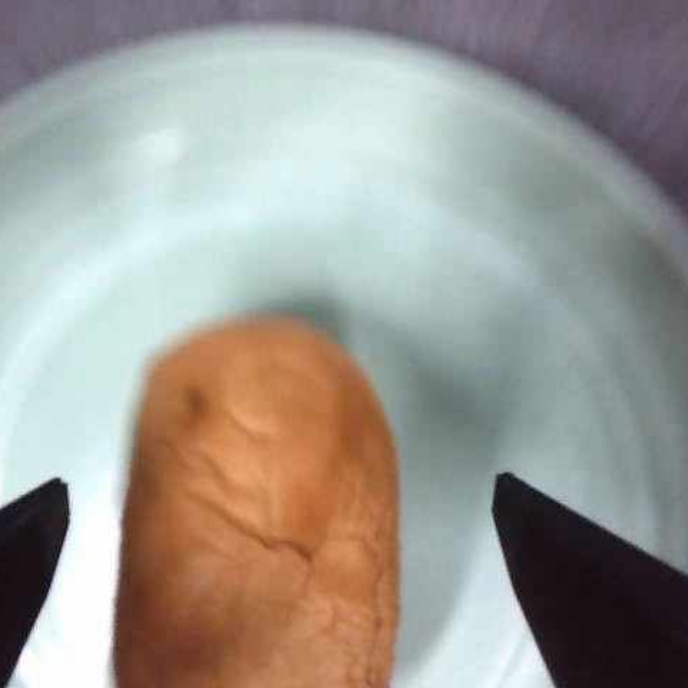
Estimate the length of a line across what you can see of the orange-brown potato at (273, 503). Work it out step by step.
Physical span ≈ 4.4 cm
Endpoints: (126, 503), (396, 503)
Span in the image = 396 − 126 = 270 px
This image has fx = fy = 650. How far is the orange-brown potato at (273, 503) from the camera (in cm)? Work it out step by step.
Distance = focal length × physical span / span in the image = 650 × 4.4 / 270 = 10.6 cm
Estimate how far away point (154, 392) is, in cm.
11.1
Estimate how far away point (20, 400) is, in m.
0.148
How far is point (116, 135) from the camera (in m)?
0.135
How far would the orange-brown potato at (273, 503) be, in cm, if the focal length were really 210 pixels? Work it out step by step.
Distance = focal length × physical span / span in the image = 210 × 4.4 / 270 = 3.4 cm
